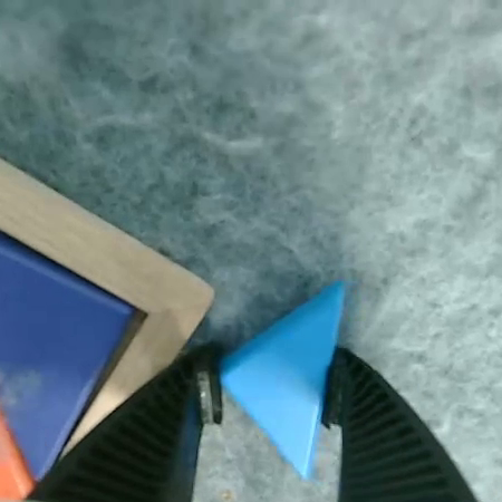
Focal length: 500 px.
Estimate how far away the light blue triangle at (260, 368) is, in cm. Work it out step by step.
Real span ≈ 2.3 cm
Opposite edges: (223, 362), (326, 381)
Span in the image = √((326 - 223)² + (381 - 362)²) = 105 px
Depth = focal length × real span / span in the image = 500 × 2.3 / 105 = 11.0 cm
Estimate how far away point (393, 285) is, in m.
0.11
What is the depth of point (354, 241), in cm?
11.1
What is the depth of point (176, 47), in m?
0.10
